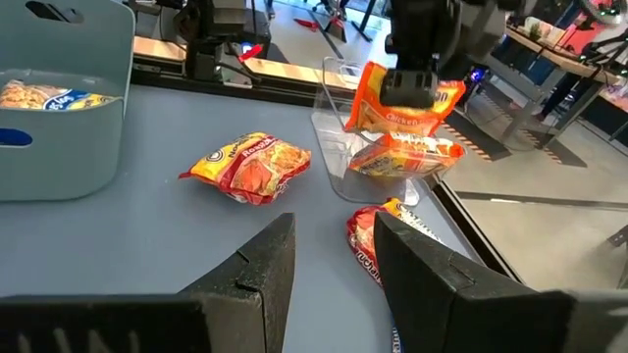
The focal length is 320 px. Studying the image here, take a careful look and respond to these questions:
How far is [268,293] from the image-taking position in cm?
6.4

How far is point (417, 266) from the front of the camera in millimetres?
73

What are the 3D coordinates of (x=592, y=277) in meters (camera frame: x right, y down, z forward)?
(1.682, 0.617, 1.896)

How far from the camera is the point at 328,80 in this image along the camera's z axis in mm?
638

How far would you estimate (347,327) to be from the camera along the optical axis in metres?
0.306

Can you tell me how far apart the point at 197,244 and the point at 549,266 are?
86.67 inches

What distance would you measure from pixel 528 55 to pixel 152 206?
3.738 metres

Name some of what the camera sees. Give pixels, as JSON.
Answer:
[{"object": "clear container", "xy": [339, 147]}]

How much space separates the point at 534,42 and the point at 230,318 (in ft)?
11.853

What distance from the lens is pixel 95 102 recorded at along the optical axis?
350 mm

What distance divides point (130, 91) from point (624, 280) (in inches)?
109.96

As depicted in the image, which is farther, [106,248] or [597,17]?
[597,17]

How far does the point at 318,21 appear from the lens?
13.457 ft

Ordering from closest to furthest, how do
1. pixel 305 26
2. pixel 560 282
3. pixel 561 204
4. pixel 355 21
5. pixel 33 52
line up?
1. pixel 33 52
2. pixel 560 282
3. pixel 561 204
4. pixel 305 26
5. pixel 355 21

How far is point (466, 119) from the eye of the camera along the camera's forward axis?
127.41 inches

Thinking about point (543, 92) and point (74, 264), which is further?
point (543, 92)

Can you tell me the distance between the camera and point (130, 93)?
1.566ft

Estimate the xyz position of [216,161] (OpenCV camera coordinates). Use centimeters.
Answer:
(-10.9, -1.5, 36.4)
